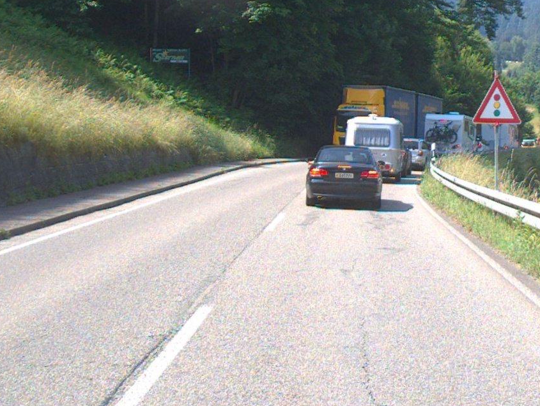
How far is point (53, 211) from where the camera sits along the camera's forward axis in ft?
65.7

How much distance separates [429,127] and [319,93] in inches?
269

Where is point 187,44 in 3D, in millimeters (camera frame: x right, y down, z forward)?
(-4733, -8685, 59810)

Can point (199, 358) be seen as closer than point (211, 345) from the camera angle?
Yes

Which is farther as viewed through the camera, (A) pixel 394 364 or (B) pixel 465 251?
(B) pixel 465 251

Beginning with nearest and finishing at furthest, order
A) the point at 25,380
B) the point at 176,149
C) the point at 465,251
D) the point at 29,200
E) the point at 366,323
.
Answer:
the point at 25,380, the point at 366,323, the point at 465,251, the point at 29,200, the point at 176,149

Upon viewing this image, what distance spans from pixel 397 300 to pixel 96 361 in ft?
11.8

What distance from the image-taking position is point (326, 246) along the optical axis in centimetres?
1500

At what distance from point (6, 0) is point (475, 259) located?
44.8 metres

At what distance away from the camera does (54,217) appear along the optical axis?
18.6m

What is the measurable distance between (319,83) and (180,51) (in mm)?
8279

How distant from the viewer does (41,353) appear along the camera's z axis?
7683 millimetres

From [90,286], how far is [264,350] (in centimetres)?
380

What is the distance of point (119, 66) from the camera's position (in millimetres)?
52969

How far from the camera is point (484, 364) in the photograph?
715cm

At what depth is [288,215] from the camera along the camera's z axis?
20.9 meters

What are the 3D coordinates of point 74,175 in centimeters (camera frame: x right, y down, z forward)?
(-472, -65, 2571)

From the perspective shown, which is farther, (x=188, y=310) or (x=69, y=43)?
(x=69, y=43)

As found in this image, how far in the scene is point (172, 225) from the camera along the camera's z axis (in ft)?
59.5

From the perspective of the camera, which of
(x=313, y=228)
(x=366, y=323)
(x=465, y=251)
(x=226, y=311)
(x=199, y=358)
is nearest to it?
(x=199, y=358)

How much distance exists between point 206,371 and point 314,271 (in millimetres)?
5387

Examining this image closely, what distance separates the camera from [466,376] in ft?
22.5

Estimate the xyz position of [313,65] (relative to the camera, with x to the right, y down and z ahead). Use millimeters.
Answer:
(2312, -7019, 55414)
